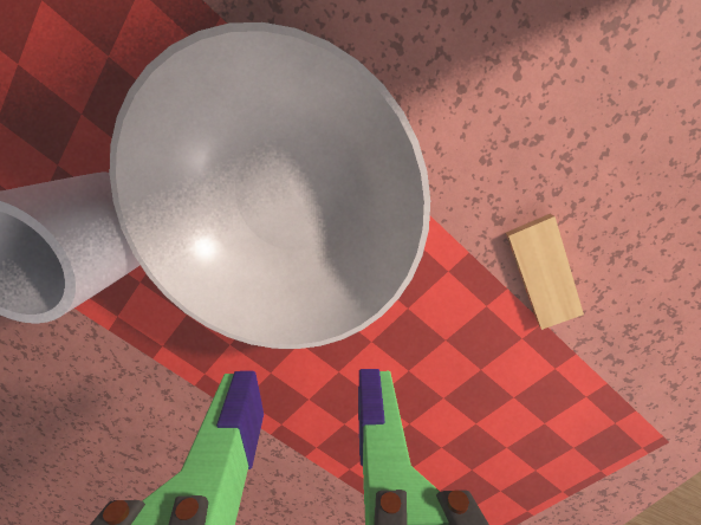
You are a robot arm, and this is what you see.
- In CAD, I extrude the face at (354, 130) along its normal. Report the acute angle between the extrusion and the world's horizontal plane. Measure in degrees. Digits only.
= 47
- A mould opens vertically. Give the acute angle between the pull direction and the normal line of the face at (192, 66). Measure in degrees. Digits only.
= 63
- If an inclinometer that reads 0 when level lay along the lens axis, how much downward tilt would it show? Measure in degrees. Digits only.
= 68
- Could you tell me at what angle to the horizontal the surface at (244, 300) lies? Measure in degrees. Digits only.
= 53
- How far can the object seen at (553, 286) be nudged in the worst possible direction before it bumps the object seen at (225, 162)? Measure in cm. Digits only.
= 6
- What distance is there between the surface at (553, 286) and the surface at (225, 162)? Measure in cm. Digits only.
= 21
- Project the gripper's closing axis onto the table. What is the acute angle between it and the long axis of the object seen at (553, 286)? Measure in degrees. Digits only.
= 63
